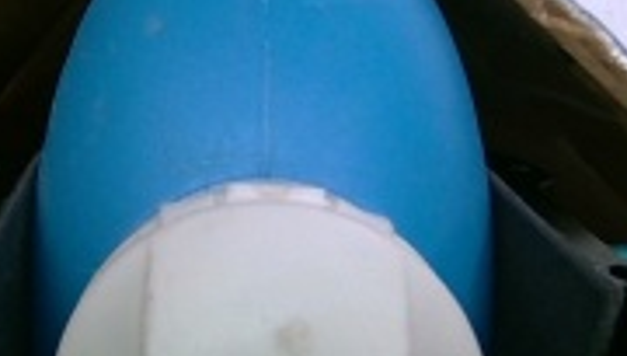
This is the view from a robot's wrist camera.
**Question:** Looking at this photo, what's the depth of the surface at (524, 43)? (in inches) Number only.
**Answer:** 3.8

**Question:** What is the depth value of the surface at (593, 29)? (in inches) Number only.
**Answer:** 3.9

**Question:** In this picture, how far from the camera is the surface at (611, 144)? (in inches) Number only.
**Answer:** 4.0

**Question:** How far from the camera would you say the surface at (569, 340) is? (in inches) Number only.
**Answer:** 3.3

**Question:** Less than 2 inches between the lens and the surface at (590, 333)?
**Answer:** No.

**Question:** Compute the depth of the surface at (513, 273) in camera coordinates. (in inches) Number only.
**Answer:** 3.7

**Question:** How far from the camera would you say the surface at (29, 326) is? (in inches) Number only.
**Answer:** 3.5

